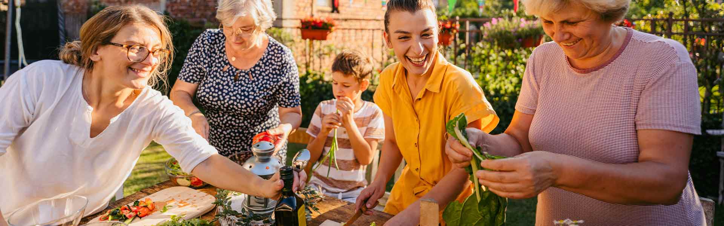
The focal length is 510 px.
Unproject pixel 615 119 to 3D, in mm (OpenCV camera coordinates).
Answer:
(832, 23, 1657)

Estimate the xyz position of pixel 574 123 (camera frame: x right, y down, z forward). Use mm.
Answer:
(745, 38, 1771)

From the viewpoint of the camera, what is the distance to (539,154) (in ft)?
4.66

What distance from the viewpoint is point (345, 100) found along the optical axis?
3057 mm

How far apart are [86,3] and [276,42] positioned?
10.2m

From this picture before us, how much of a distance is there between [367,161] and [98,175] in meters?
1.54

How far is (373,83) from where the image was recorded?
737cm

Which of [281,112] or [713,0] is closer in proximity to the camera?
[281,112]

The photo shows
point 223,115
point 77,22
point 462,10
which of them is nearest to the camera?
point 223,115

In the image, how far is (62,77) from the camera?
204 cm

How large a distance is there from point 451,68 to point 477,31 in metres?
5.27

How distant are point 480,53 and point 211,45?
4.38m

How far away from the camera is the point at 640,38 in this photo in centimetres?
169

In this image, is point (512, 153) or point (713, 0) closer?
point (512, 153)

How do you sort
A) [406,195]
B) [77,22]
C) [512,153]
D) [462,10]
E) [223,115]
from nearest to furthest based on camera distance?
1. [512,153]
2. [406,195]
3. [223,115]
4. [77,22]
5. [462,10]

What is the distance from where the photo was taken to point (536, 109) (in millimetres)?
1953

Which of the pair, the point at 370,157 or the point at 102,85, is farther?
the point at 370,157

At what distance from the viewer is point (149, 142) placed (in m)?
2.26

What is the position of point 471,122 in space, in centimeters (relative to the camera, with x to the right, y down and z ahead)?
(44, 4, 200)

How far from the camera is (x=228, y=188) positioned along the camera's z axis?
6.58ft

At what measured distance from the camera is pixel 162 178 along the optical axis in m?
5.48

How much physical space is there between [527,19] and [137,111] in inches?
354

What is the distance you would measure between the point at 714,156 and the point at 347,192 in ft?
11.8
